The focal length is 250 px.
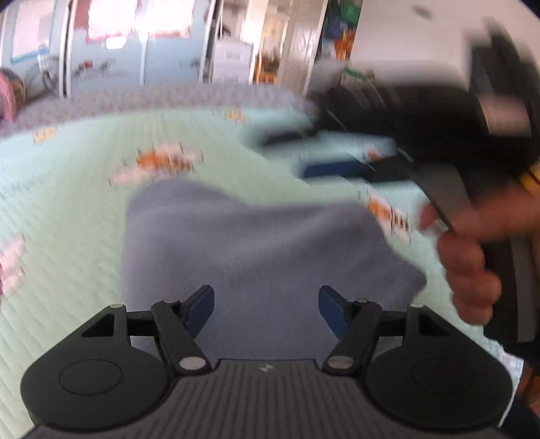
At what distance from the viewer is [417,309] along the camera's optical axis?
8.2 centimetres

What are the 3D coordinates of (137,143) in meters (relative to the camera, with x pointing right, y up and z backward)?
(-0.256, 0.173, -0.435)

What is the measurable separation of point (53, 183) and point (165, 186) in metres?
0.254

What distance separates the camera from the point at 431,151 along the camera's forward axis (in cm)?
10.5

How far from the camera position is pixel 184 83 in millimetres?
1090

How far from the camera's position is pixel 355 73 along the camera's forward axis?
70.27 inches

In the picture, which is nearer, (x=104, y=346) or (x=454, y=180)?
(x=104, y=346)

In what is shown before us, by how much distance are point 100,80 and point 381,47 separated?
2423 millimetres

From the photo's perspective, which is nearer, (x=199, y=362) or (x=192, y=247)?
(x=199, y=362)

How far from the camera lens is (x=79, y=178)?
1.014 ft

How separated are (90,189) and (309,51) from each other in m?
2.578

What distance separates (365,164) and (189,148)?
35.6 cm

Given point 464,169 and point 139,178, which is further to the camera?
point 139,178

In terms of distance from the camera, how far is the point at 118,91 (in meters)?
0.871

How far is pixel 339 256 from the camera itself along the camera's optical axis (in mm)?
187

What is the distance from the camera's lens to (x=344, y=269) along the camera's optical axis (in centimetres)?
18.2

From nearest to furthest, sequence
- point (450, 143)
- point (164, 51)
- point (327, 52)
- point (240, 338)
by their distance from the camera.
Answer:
point (450, 143)
point (240, 338)
point (164, 51)
point (327, 52)

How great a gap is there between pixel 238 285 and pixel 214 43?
2.287m

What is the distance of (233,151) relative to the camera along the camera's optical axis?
45.7 centimetres

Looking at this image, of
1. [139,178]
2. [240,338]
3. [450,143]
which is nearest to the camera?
[450,143]

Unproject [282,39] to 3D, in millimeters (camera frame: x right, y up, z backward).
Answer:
(225, 2471, -2581)

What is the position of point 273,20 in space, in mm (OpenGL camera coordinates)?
(107, 2621, -2337)

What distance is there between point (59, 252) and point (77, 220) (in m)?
0.055
